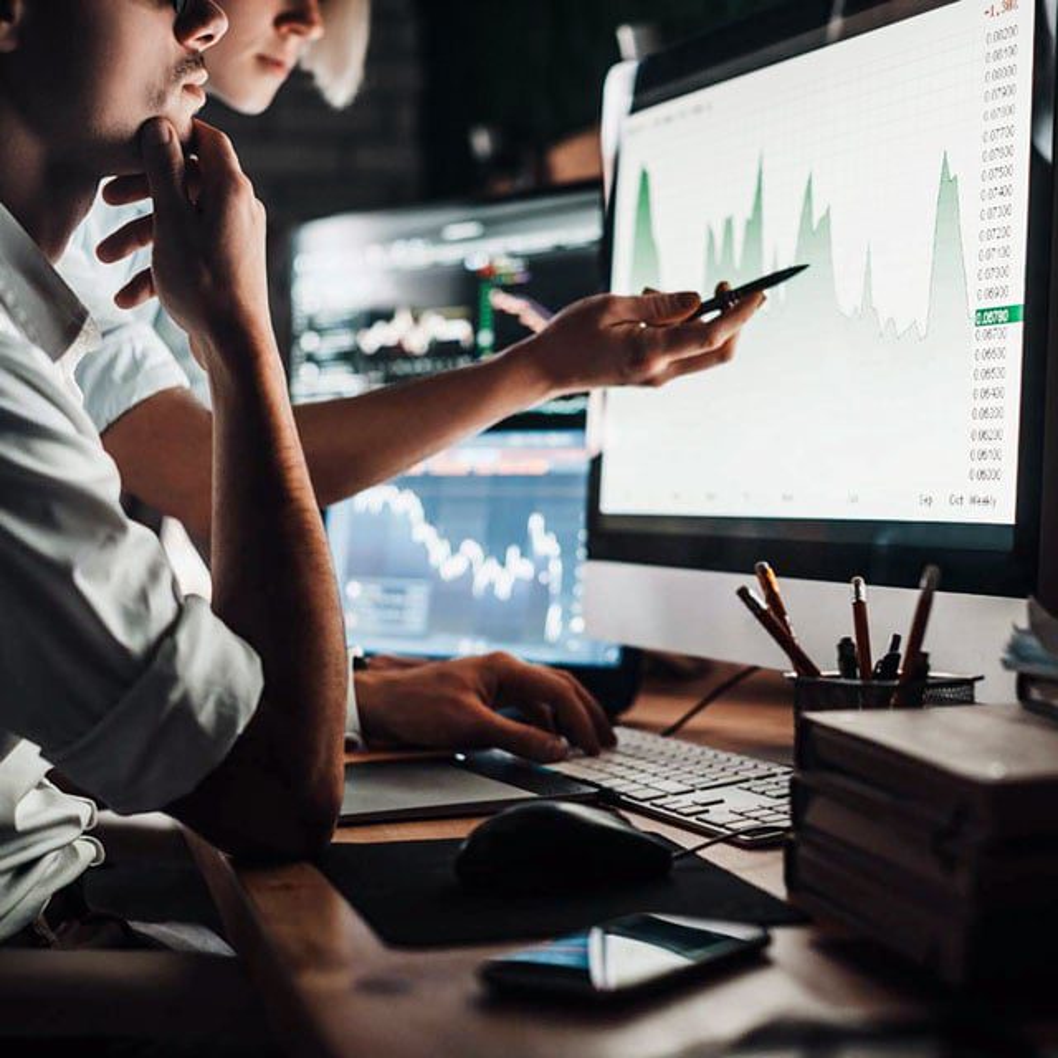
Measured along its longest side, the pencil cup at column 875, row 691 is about 0.104 metres.
